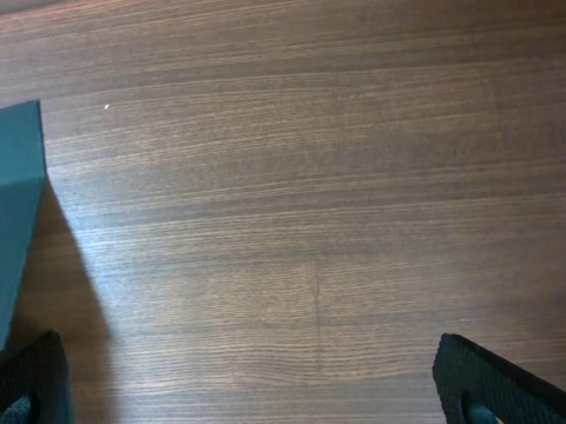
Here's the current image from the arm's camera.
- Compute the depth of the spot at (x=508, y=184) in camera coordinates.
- ~335mm.
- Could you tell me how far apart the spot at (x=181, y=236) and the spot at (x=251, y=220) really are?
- ~66mm.
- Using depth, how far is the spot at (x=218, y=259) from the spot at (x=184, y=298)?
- ~46mm.
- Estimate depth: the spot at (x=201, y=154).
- ~346mm.
